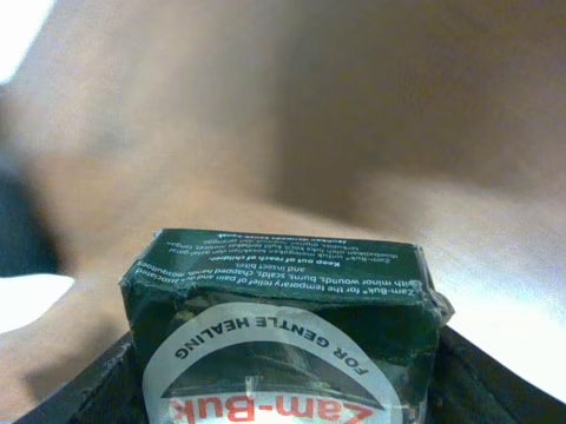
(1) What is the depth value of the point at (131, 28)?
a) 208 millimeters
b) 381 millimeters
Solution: a) 208 millimeters
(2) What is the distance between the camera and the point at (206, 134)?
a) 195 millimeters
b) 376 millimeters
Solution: a) 195 millimeters
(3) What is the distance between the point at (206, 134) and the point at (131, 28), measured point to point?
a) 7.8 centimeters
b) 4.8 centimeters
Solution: a) 7.8 centimeters
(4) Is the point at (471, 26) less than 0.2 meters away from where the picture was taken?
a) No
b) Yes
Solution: b) Yes
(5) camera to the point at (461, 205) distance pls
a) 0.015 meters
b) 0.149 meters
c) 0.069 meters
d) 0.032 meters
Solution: b) 0.149 meters
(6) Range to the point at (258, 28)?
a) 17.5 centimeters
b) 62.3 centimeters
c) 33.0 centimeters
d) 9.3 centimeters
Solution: a) 17.5 centimeters
